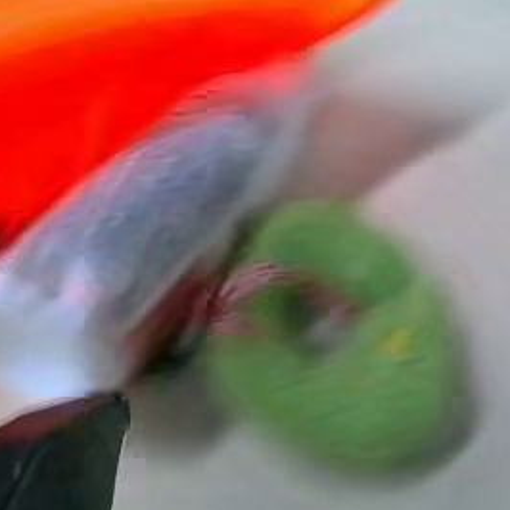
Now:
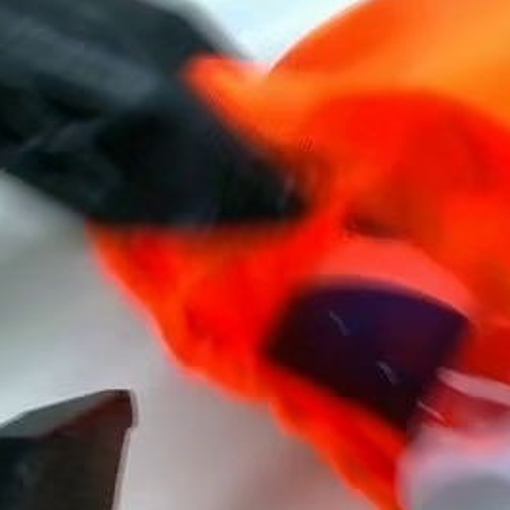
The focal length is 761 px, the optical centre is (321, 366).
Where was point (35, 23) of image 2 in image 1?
out of view
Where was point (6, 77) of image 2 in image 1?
out of view
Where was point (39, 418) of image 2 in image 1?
on the gripper
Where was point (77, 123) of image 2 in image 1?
moved
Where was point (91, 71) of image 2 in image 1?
out of view
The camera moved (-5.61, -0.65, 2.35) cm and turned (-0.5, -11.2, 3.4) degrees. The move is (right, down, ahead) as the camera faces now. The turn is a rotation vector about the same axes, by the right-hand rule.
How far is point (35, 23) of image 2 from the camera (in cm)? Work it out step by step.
Same point in image 1: out of view, so can't triangulate
Depth by eye ~ 8.9 cm
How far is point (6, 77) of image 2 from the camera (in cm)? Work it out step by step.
Same point in image 1: out of view, so can't triangulate
Depth by eye ~ 8.8 cm
